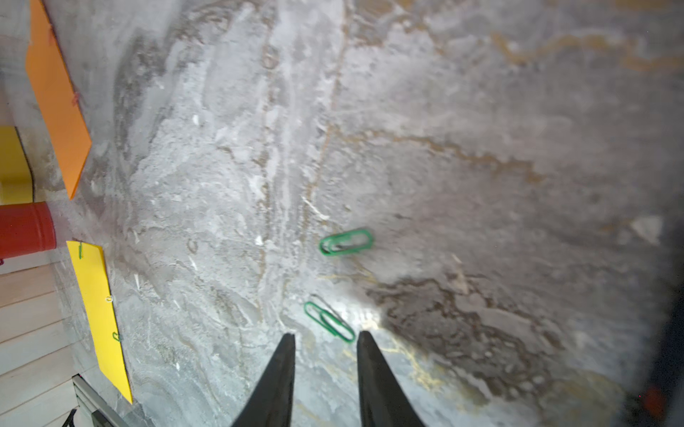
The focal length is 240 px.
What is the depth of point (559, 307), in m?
0.07
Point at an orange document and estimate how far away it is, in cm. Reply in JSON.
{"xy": [46, 68], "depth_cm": 32.3}
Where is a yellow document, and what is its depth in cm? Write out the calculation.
Pixel: (86, 254)
Endpoints: (83, 243), (124, 396)
Span in pixels = sqrt((124 - 83)**2 + (396 - 243)**2) = 158 px
Real span ~ 22.1 cm
Distance = focal length * real span / span in pixels = 240 * 22.1 / 158 = 33.6 cm
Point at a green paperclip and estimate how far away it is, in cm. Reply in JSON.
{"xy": [336, 241], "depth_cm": 11.1}
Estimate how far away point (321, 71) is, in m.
0.10
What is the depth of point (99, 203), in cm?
28.9
